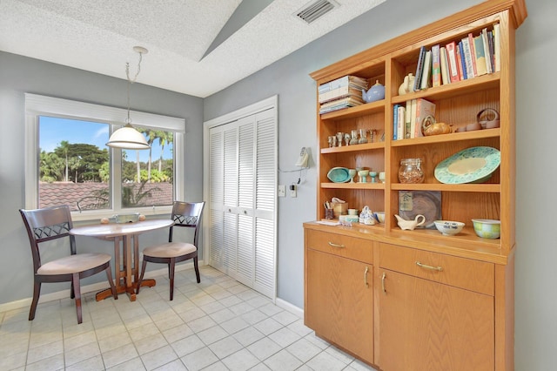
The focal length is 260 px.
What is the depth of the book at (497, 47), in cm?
126.9
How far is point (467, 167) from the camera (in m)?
1.482
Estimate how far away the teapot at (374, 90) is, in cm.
183.1
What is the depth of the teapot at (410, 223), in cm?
165.8
